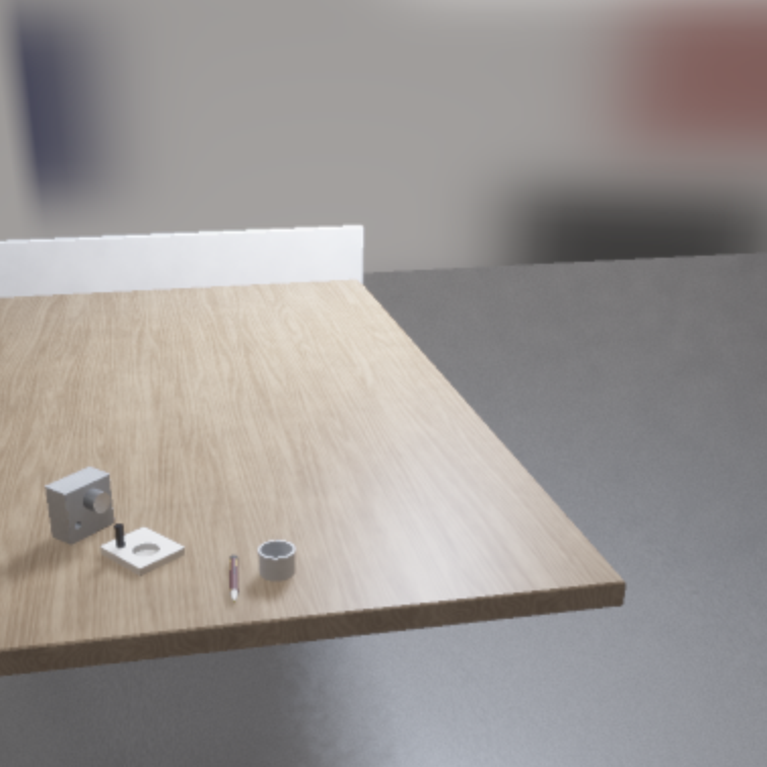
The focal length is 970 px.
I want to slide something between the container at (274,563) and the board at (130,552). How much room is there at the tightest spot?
9 cm
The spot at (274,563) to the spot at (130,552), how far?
16 cm
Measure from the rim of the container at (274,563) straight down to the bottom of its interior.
2 cm
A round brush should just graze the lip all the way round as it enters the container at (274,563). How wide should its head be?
3 cm
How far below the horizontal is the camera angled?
20 deg
